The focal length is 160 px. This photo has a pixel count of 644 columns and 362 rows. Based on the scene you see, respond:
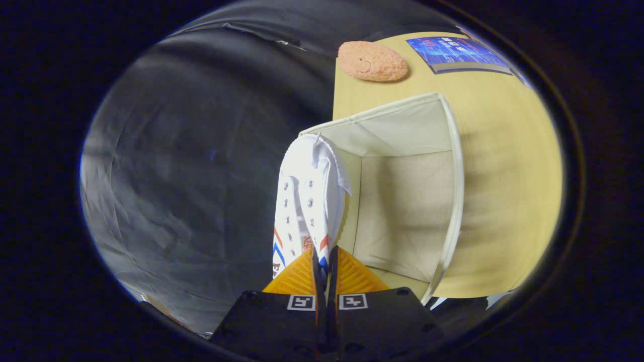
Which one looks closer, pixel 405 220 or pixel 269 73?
pixel 405 220

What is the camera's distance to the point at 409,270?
27.0 centimetres

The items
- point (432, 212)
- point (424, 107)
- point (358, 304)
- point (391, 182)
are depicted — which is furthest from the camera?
point (391, 182)

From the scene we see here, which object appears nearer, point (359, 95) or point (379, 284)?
point (379, 284)

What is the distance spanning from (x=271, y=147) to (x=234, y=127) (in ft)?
0.44

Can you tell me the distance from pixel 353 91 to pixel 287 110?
0.22 metres

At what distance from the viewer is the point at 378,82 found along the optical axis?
31.9 centimetres

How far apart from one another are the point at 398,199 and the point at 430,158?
110mm

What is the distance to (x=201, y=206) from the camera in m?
0.34

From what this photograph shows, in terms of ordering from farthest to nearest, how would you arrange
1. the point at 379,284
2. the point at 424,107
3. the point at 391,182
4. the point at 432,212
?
1. the point at 391,182
2. the point at 432,212
3. the point at 424,107
4. the point at 379,284

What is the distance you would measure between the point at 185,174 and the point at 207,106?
8.61 inches

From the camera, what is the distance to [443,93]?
0.21 m

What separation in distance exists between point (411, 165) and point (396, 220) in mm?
128

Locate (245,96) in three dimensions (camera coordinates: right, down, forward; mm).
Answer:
(-239, -312, 375)

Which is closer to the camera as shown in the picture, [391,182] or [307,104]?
[391,182]

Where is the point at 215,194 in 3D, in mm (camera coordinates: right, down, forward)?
(-295, 20, 368)

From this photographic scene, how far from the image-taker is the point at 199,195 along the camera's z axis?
337mm

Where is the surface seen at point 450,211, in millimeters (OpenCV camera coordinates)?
(208, 46, 215)

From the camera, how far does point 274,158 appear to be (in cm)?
47.3

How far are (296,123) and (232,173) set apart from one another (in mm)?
274

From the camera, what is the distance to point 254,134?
1.379 feet

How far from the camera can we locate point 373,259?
0.35 m

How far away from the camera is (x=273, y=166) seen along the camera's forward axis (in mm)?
474
